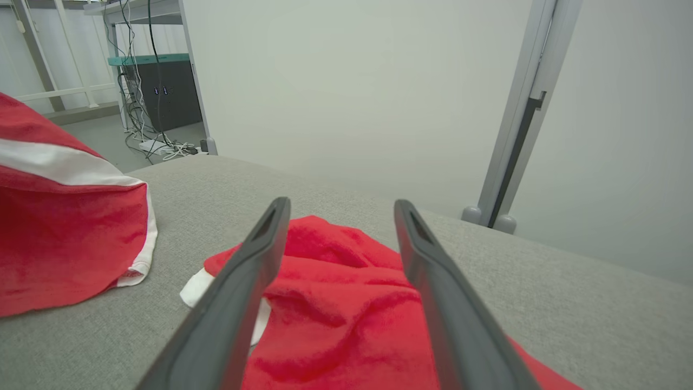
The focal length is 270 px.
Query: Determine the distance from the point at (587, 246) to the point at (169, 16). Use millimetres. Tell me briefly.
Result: From the point at (587, 246) to the point at (169, 16) it is 1581 millimetres.
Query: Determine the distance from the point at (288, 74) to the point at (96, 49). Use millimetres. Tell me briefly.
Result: From the point at (288, 74) to the point at (96, 49) it is 2270 millimetres.
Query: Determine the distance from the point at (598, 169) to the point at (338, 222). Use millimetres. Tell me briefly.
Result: From the point at (598, 169) to the point at (338, 222) it is 503 millimetres.
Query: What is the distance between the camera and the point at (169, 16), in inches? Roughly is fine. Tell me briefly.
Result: The point at (169, 16) is at a depth of 42 inches.
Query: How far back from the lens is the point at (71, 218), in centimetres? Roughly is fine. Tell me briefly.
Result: The z-distance from the camera to the point at (71, 218) is 24 centimetres.
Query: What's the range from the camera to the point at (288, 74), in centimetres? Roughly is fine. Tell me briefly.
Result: The range from the camera to the point at (288, 74) is 74 centimetres.
